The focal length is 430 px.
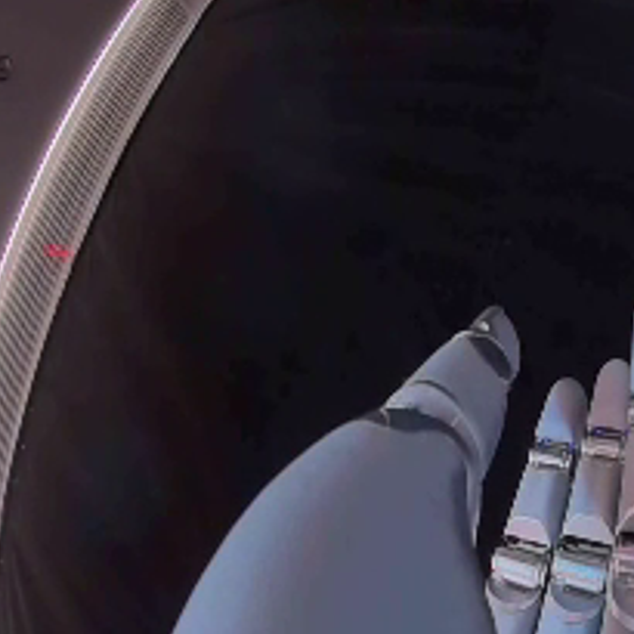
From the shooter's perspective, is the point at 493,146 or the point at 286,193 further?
the point at 286,193

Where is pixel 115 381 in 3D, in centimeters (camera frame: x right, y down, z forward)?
(-44.6, 9.0, 91.3)

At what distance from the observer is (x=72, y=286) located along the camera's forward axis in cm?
116.3

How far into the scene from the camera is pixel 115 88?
126.1 cm

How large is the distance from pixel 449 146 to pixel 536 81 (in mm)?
190

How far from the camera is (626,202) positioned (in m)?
0.52

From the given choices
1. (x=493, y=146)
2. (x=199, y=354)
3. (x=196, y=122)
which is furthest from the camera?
(x=196, y=122)

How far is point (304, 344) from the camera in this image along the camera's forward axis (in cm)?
69.7

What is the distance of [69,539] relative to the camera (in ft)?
2.77

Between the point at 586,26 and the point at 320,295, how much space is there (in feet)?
2.15

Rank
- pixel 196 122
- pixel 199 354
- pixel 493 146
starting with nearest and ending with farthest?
pixel 493 146 < pixel 199 354 < pixel 196 122

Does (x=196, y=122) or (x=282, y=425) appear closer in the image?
(x=282, y=425)

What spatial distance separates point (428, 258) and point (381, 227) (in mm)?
99

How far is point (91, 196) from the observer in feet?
4.04

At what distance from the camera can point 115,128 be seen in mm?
1265

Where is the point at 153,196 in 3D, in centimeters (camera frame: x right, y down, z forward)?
(-41.9, -25.7, 108.5)

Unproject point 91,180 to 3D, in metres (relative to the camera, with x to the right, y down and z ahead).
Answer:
(-0.677, -0.351, 1.230)

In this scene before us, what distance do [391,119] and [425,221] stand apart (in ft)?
0.70

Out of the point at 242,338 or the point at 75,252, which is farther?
the point at 75,252

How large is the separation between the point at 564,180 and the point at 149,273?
0.84 meters

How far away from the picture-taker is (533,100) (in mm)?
661

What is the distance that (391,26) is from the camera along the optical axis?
0.90m

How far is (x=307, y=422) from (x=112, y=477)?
0.47m
